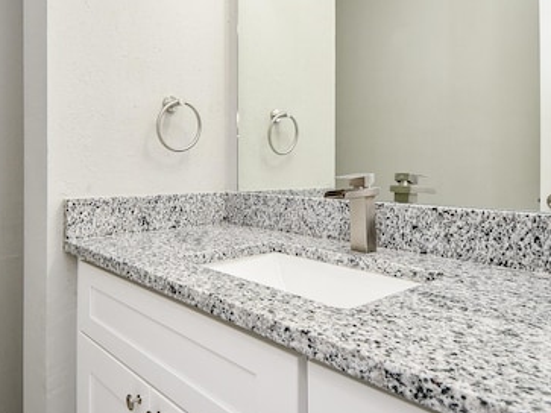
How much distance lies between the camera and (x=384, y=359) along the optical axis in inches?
20.8

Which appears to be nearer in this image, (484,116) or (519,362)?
(519,362)

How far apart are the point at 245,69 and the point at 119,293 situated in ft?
3.03

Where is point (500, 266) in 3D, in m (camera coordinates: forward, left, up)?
(1.02, -0.46, -0.12)

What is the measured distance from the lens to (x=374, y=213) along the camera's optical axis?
3.75 feet

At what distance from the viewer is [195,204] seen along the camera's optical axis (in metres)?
1.49

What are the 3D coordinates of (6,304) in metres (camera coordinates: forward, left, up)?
(1.63, 1.04, -0.38)

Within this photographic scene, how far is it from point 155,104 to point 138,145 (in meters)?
0.15

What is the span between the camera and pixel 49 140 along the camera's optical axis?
112cm

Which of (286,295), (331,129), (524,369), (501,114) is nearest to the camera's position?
(524,369)

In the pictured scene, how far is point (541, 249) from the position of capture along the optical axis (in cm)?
98

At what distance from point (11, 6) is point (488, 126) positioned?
1.65 metres

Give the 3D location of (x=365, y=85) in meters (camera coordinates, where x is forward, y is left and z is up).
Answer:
(1.30, -0.25, 0.35)

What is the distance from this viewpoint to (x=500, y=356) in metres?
0.55

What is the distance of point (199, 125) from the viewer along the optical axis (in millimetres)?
1421

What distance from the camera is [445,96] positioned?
1151 millimetres

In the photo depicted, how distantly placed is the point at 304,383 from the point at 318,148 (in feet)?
3.06

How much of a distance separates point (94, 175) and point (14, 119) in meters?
0.65

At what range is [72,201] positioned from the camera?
3.82ft

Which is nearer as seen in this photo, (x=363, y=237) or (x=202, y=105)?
(x=363, y=237)

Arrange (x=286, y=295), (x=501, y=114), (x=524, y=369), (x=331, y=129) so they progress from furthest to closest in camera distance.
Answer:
(x=331, y=129)
(x=501, y=114)
(x=286, y=295)
(x=524, y=369)

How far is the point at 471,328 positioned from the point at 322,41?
103 centimetres

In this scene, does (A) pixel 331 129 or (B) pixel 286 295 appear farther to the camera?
(A) pixel 331 129
